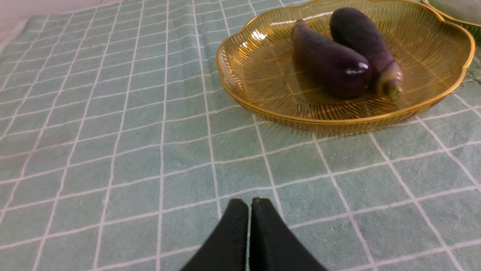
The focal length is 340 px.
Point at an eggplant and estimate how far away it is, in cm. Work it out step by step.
Position in the image: (338, 68)
Endpoints: (315, 81), (338, 43)
Size in pixels = sqrt((338 - 315)^2 + (81 - 43)^2) = 44 px
Real size ≈ 4.3 cm
Depth = focal length * real size / size in pixels = 340 * 4.3 / 44 = 33.2 cm
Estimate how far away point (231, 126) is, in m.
0.343
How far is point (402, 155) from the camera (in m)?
0.283
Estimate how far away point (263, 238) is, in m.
0.088
